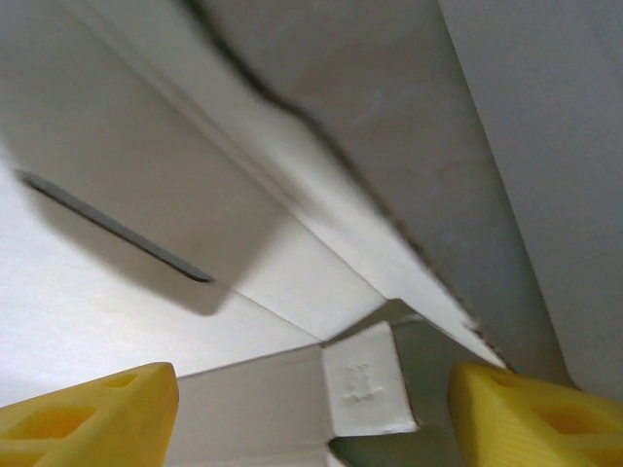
farther from camera (the point at (529, 201) vs the point at (351, 160)): point at (351, 160)
farther from camera (the point at (507, 316) vs the point at (292, 365)): point at (292, 365)
farther from camera (the point at (612, 313) vs the point at (342, 136)): point at (342, 136)
measured distance the point at (529, 201) to the point at (612, 313) (m): 0.029
